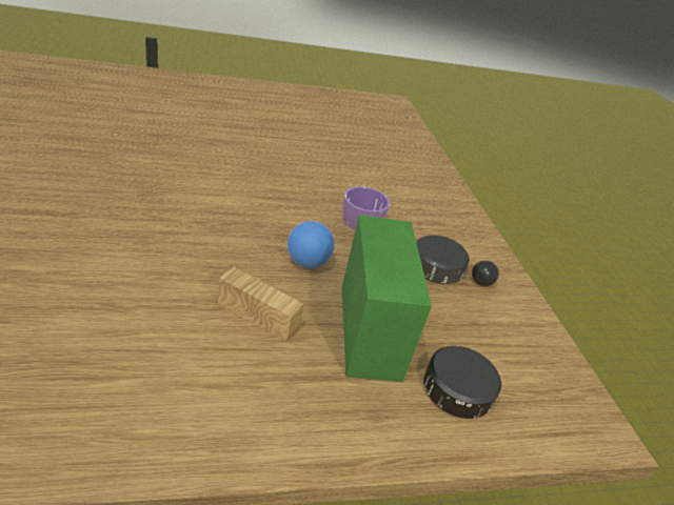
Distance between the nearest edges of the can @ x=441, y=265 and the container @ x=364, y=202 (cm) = 7.3
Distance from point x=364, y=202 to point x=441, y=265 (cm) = 20.2
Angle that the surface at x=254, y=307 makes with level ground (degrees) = 90
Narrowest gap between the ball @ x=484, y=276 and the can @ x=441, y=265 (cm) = 0.8
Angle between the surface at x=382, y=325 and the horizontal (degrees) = 90
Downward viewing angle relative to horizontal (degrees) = 36
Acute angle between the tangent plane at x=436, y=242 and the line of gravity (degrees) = 90
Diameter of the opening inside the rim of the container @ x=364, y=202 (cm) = 6.9
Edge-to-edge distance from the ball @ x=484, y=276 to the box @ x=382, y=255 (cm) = 13.7
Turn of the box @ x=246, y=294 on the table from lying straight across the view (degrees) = 30
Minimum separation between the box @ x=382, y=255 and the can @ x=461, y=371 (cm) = 2.4
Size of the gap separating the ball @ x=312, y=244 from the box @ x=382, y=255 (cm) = 3.5
